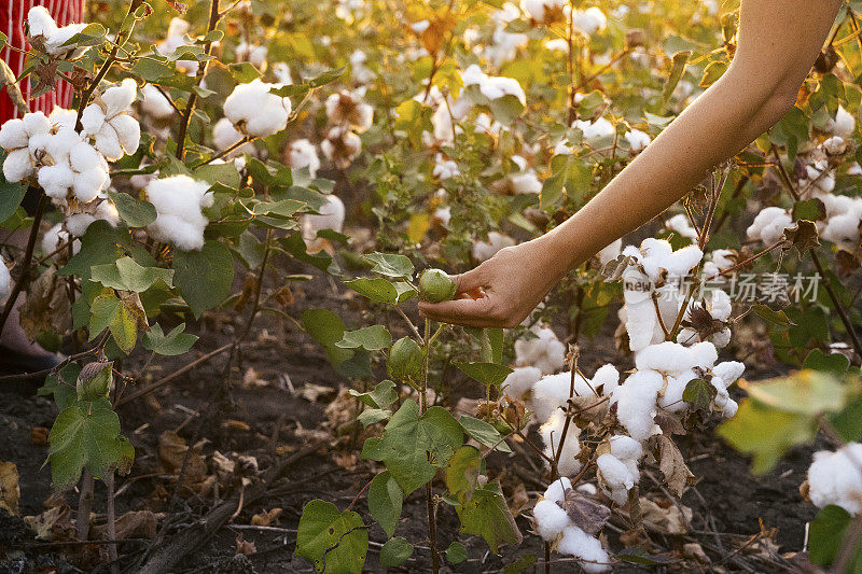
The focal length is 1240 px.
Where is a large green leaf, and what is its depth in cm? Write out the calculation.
Position in the image: (204, 276)
Edges: (196, 318), (211, 240)
Size in pixels = sqrt((211 - 196)^2 + (318 - 240)^2) = 79 px
Physical size ≈ 8.0 cm
Depth = focal length * physical size / size in pixels = 1240 * 8.0 / 79 = 125.6 cm
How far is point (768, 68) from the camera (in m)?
1.051
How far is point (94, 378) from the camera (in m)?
1.097
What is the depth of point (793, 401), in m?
0.675
